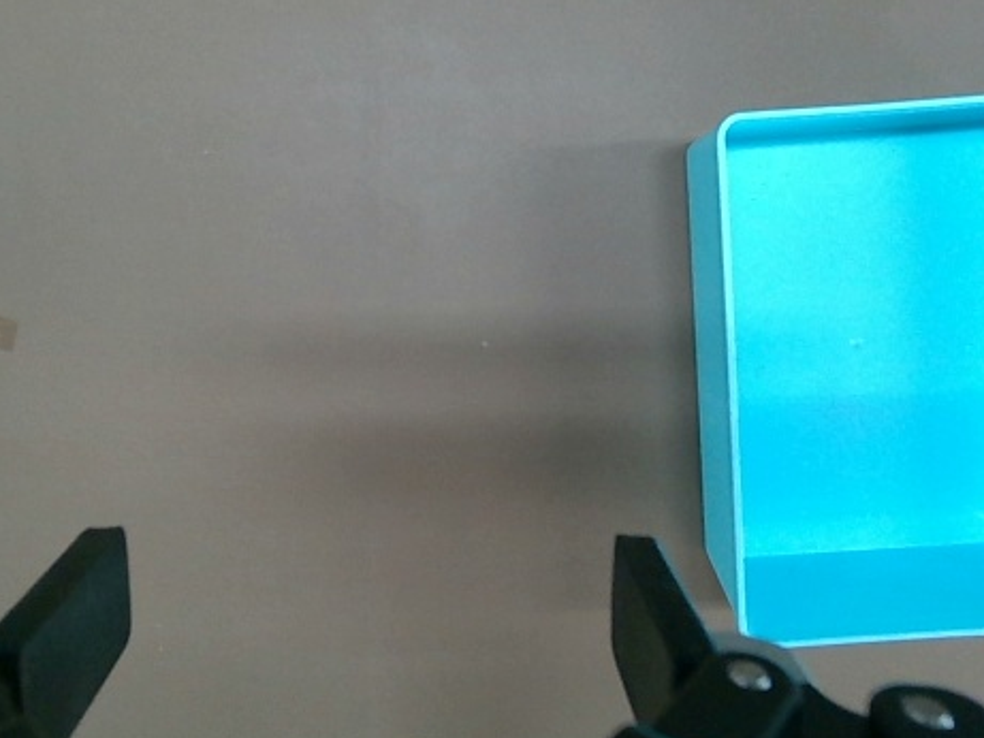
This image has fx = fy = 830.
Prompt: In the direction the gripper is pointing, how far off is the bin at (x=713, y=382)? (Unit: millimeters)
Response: 357 mm

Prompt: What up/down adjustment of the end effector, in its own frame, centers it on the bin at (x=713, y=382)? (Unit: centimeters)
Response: down: 6.4 cm

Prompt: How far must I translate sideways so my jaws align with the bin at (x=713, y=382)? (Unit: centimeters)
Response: right: 19.4 cm

